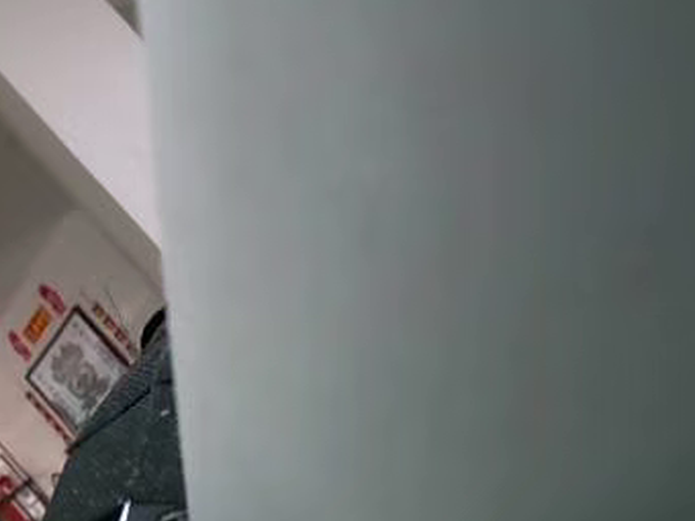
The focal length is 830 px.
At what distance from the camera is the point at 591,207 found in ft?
0.138

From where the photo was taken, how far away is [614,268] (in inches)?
1.72

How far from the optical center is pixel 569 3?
0.123 feet

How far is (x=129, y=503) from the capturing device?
6.8 cm

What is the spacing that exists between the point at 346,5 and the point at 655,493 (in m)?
0.034

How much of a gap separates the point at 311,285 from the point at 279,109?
1.0 cm

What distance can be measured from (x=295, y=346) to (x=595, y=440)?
0.018m

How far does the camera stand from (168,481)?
0.068 meters

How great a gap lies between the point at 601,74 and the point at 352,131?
0.50 inches

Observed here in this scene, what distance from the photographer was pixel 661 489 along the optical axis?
0.170 feet

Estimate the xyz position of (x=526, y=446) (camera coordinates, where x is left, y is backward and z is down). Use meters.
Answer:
(-0.010, -0.049, 0.011)

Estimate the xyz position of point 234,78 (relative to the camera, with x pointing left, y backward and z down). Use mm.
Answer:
(6, -46, -10)

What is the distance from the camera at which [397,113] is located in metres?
0.042

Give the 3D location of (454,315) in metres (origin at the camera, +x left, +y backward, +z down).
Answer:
(-0.006, -0.046, 0.003)

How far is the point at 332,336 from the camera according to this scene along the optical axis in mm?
49

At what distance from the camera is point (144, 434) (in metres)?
0.071
